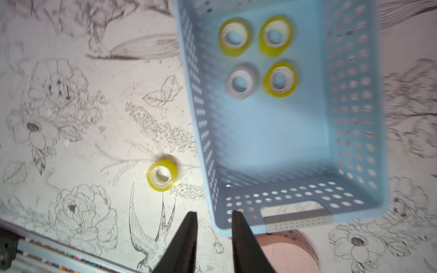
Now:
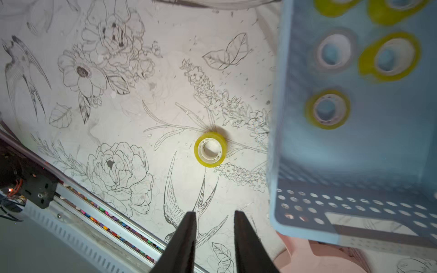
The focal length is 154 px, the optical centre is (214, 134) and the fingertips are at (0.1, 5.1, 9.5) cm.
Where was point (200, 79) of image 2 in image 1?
[144, 117]
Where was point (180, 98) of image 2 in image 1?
[129, 135]
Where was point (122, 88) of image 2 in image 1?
[74, 136]
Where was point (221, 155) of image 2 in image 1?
[171, 178]
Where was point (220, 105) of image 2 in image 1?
[164, 136]
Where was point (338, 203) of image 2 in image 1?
[273, 197]
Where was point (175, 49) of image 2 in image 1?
[118, 95]
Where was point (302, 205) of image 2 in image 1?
[243, 207]
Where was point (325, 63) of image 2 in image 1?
[236, 91]
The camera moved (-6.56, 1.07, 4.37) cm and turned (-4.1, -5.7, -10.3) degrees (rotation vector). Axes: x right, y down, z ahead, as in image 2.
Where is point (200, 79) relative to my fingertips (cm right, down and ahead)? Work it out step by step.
Same point in image 1: (144, 117)
Lens distortion: small
Corrected for the turn = (144, 117) rotated by (4.1, 5.7, 10.3) degrees = (166, 96)
Parallax in x = 166 - 200 = -34 px
Pixels from centre = 166 - 214 = -48 px
Depth = (focal length · move right - pixels from centre · move ahead) / parallax = (154 · (-6.56) - (-48) · 4.37) / (-34) = (-1010.24 - (-209.76)) / (-34) = -800.48 / (-34) = 23.5 cm
Right of the camera ≈ -2.1 cm
Down from the camera ≈ -7.7 cm
Offset = (right, down, depth) - fingertips = (-2.1, -7.7, 23.5) - (0.1, 5.1, 9.5) = (-2.2, -12.8, 14.0) cm
Between the fingers? no
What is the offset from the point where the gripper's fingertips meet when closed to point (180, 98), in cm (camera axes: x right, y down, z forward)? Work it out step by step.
Same point in image 1: (129, 135)
Lens distortion: small
Corrected for the turn = (129, 135) rotated by (4.1, 5.7, 10.3) degrees = (150, 111)
Parallax in x = 150 - 180 = -30 px
Pixels from centre = 150 - 214 = -64 px
Depth = (focal length · move right - pixels from centre · move ahead) / parallax = (154 · (-6.56) - (-64) · 4.37) / (-30) = (-1010.24 - (-279.68)) / (-30) = -730.56 / (-30) = 24.4 cm
Right of the camera ≈ -5.4 cm
Down from the camera ≈ -5.3 cm
Offset = (right, down, depth) - fingertips = (-5.4, -5.3, 24.4) - (0.1, 5.1, 9.5) = (-5.5, -10.4, 14.9) cm
Between the fingers? no
